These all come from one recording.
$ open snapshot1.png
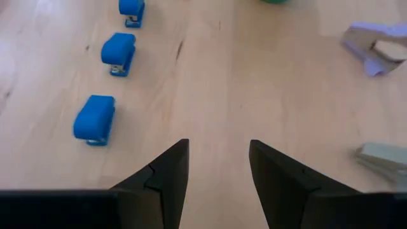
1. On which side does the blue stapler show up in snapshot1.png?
Left.
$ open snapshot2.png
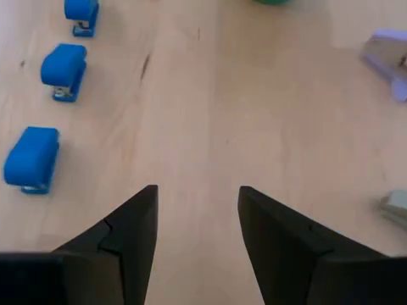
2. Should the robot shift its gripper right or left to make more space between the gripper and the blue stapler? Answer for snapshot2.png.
Right.
